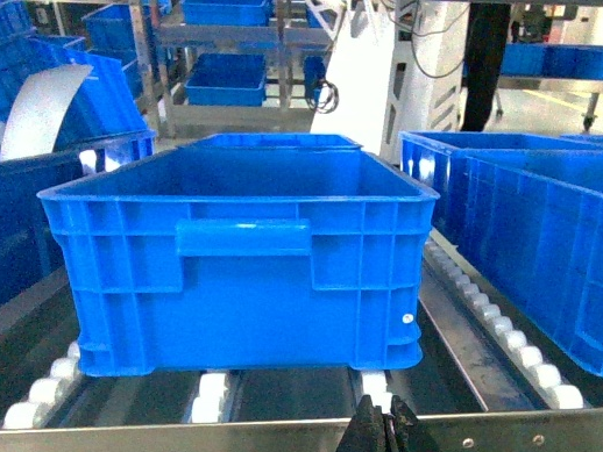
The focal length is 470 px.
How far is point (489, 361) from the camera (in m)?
0.420
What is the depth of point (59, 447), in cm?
32.9
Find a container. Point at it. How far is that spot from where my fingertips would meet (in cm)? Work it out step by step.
Where the fingertips would meet: pixel (384, 397), depth: about 10.0 cm
Container: pixel (246, 262), depth: about 38.0 cm
Forward = object depth - fingertip depth = 38.0 - 10.0 = 28.0 cm
Right of the fingertips: about -8.7 cm
Down from the fingertips: about -4.6 cm
Distance = sqrt(forward^2 + right^2 + down^2) = sqrt(28.0^2 + (-8.7)^2 + (-4.6)^2) = 29.7 cm
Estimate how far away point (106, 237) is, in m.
0.364
